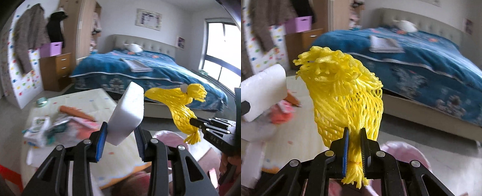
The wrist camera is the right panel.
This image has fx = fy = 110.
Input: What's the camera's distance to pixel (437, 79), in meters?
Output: 0.454 meters.
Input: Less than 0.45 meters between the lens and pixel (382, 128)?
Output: No.
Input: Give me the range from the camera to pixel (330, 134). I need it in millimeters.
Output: 116 millimeters.
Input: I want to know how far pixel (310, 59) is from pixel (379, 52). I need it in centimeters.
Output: 42.9 centimeters.
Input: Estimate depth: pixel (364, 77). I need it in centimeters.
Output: 13.7 centimeters.
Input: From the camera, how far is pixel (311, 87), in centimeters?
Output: 11.8 centimeters.
